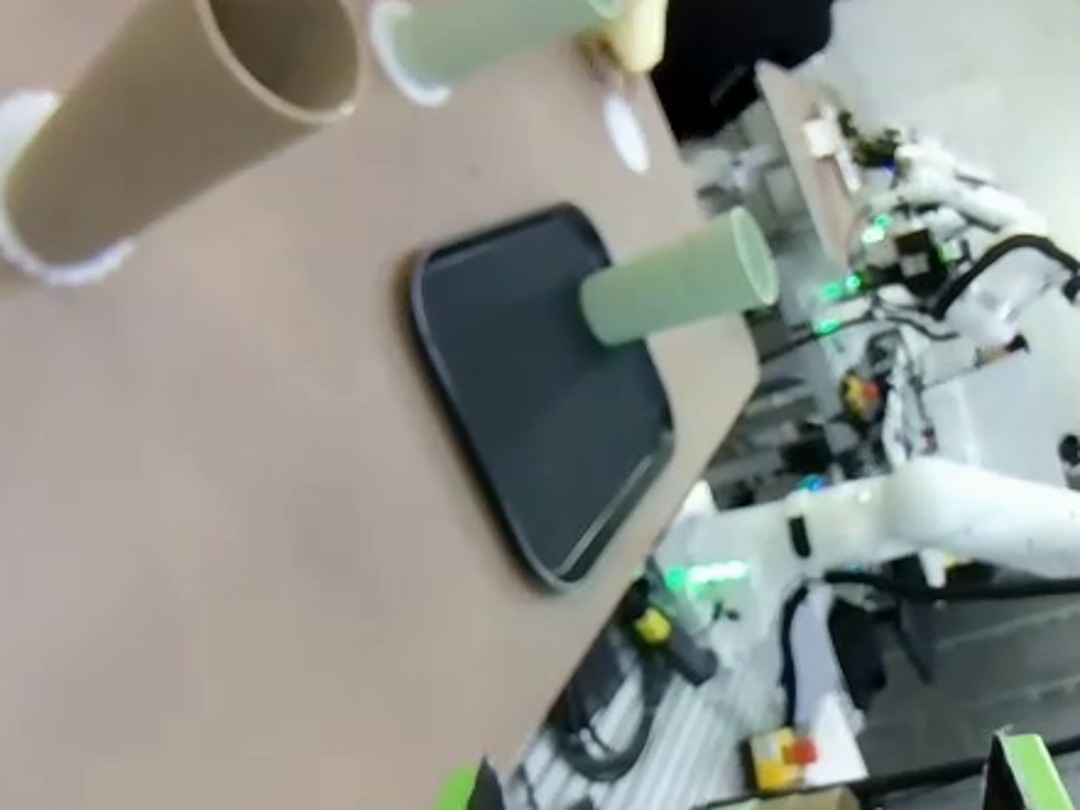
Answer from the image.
To stack the brown cup at pixel (x=150, y=106) on top of the mint cup at pixel (x=711, y=272), which way across the picture must the brown cup at pixel (x=150, y=106) be moved, left or right? right
Which side border of the image, right or left, has more space between it and the brown cup at pixel (x=150, y=106)? right
Sweeping sideways from the photo's centre, which direction gets you to the edge without ever passing the mint cup at pixel (x=711, y=272), left or right? left
